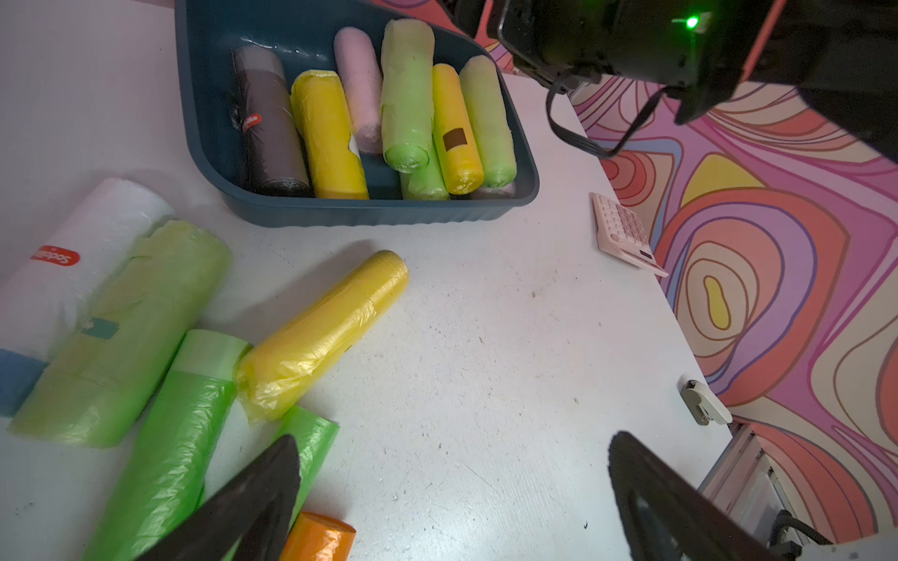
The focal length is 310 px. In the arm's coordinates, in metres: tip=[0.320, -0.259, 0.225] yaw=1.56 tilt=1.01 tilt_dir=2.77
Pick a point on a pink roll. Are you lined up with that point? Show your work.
Pink roll: at (353, 49)
Where the gripper would land if lowered straight down: (329, 442)
Offset right in the picture: about -0.042 m (as if seen from straight overhead; perspective puts the point's pixel right of the landing spot)
Offset up in the picture: about 0.376 m
Picture right, in the arm's axes = (cos(yaw), sin(yaw)) = (cos(1.56), sin(1.56)) = (0.011, 1.000)
Picture up, in the arm's axes = (-sin(yaw), cos(yaw)) = (-1.000, 0.011)
Move = offset right * picture right + offset up * picture up = -0.042 * (0.011, 1.000) + 0.376 * (-1.000, 0.011) = (-0.376, -0.038) m
Goal = tip + move = (0.320, -0.259) + (-0.376, -0.038) = (-0.056, -0.297) m
Length of the move = sqrt((-0.376)^2 + (-0.038)^2) = 0.378 m
Lined up (within 0.02 m)? 0.378 >= 0.02, so no
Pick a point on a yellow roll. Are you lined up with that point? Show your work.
Yellow roll: at (322, 119)
Where the gripper would land if lowered straight down: (329, 442)
Offset right in the picture: about -0.056 m
Offset up in the picture: about 0.267 m
Picture right, in the arm's axes = (cos(yaw), sin(yaw)) = (cos(1.56), sin(1.56)) = (0.011, 1.000)
Picture up, in the arm's axes = (-sin(yaw), cos(yaw)) = (-1.000, 0.011)
Move = offset right * picture right + offset up * picture up = -0.056 * (0.011, 1.000) + 0.267 * (-1.000, 0.011) = (-0.268, -0.053) m
Goal = tip + move = (0.320, -0.259) + (-0.268, -0.053) = (0.052, -0.312) m
Length of the move = sqrt((-0.268)^2 + (-0.053)^2) = 0.273 m
Lined up (within 0.02 m)? 0.273 >= 0.02, so no
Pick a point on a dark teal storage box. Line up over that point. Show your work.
Dark teal storage box: at (294, 26)
Where the gripper would land if lowered straight down: (329, 442)
Offset right in the picture: about -0.104 m
Offset up in the picture: about 0.387 m
Picture right, in the arm's axes = (cos(yaw), sin(yaw)) = (cos(1.56), sin(1.56)) = (0.011, 1.000)
Picture up, in the arm's axes = (-sin(yaw), cos(yaw)) = (-1.000, 0.011)
Move = offset right * picture right + offset up * picture up = -0.104 * (0.011, 1.000) + 0.387 * (-1.000, 0.011) = (-0.388, -0.100) m
Goal = tip + move = (0.320, -0.259) + (-0.388, -0.100) = (-0.068, -0.359) m
Length of the move = sqrt((-0.388)^2 + (-0.100)^2) = 0.401 m
Lined up to begin with (within 0.02 m)? 0.401 >= 0.02, so no
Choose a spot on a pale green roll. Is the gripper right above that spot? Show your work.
Pale green roll: at (478, 76)
Where the gripper would land if lowered straight down: (329, 442)
Offset right in the picture: about 0.097 m
Offset up in the picture: about 0.370 m
Picture right, in the arm's axes = (cos(yaw), sin(yaw)) = (cos(1.56), sin(1.56)) = (0.011, 1.000)
Picture up, in the arm's axes = (-sin(yaw), cos(yaw)) = (-1.000, 0.011)
Move = offset right * picture right + offset up * picture up = 0.097 * (0.011, 1.000) + 0.370 * (-1.000, 0.011) = (-0.369, 0.101) m
Goal = tip + move = (0.320, -0.259) + (-0.369, 0.101) = (-0.049, -0.158) m
Length of the move = sqrt((-0.369)^2 + 0.101^2) = 0.383 m
Lined up (within 0.02 m)? 0.383 >= 0.02, so no
